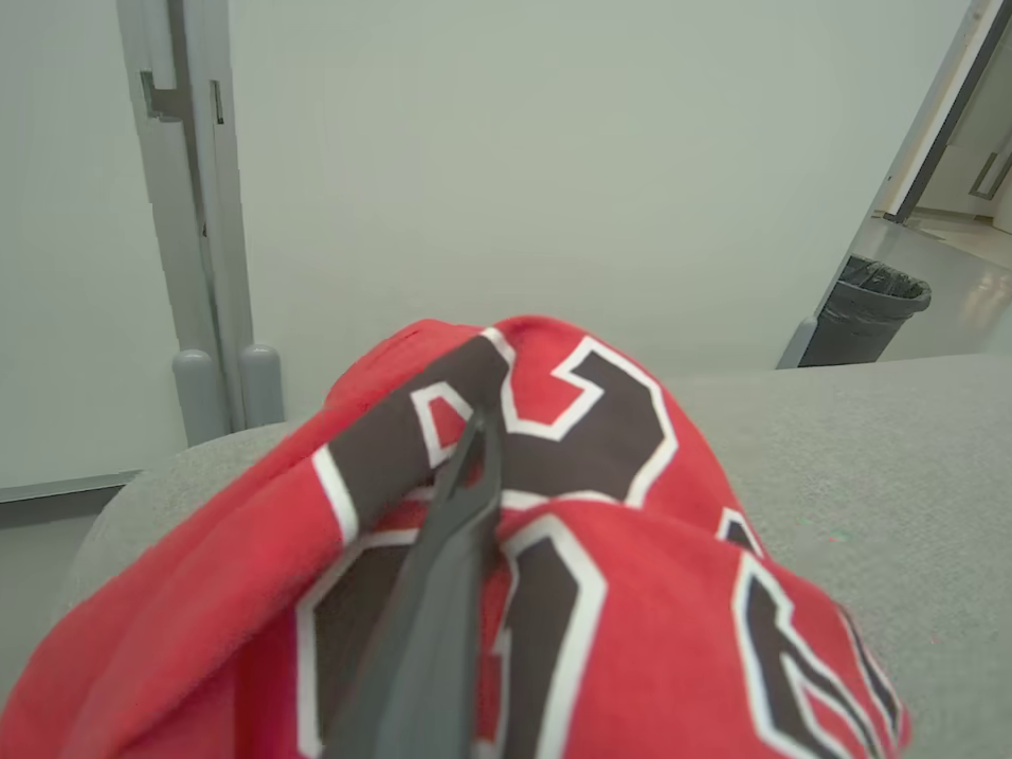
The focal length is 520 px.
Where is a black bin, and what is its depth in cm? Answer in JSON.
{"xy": [872, 308], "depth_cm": 91.7}
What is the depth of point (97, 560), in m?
0.237
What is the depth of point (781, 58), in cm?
61.7
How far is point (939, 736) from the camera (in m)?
0.186
